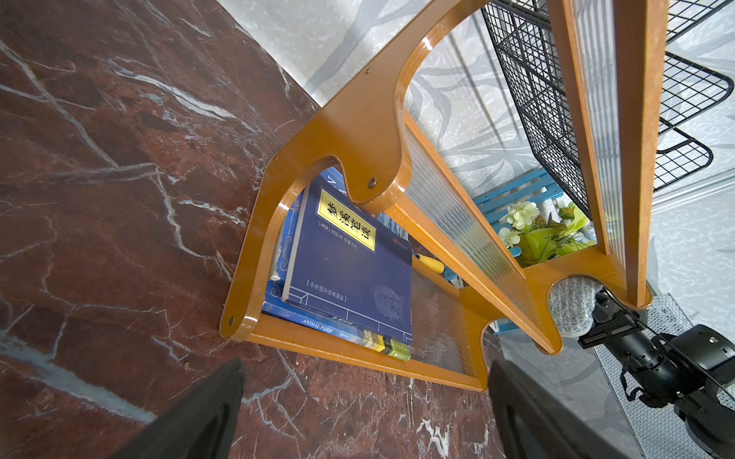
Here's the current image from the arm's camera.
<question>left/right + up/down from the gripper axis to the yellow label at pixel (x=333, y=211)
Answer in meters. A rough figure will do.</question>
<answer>Left 0.04m / down 0.02m.</answer>
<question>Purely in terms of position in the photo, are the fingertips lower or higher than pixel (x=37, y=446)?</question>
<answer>Higher.</answer>
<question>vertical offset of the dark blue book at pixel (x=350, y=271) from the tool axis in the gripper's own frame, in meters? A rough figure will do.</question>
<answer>Down 0.07m.</answer>
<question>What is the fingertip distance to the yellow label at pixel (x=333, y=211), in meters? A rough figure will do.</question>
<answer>0.20m.</answer>
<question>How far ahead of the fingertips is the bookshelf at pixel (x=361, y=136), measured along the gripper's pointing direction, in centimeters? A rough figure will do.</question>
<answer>12cm.</answer>
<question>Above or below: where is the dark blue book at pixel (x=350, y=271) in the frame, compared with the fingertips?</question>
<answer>Above.</answer>
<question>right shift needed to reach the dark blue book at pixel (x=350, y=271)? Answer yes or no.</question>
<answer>No.</answer>
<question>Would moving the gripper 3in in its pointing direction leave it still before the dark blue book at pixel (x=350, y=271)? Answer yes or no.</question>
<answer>Yes.</answer>
